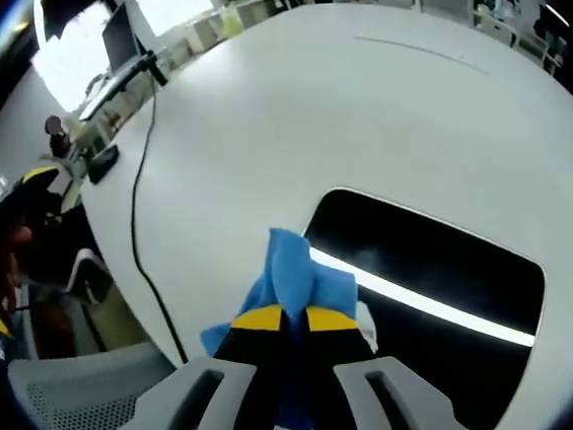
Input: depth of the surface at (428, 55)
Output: 24.2 cm.
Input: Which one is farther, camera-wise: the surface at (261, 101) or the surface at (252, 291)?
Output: The surface at (261, 101).
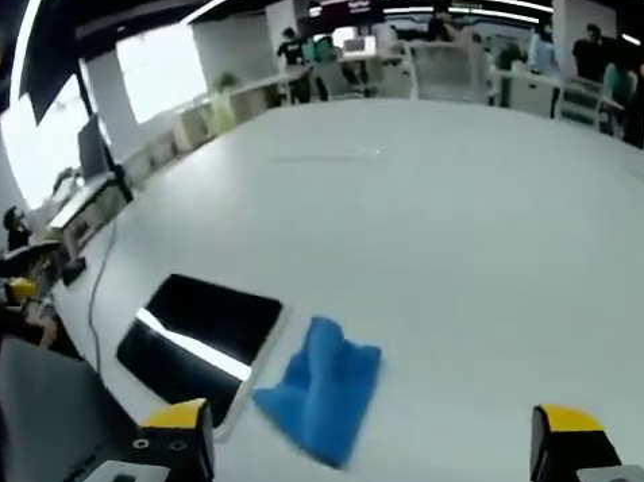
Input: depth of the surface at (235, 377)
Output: 24.2 cm.
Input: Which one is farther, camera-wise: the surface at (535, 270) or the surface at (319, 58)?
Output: The surface at (319, 58).
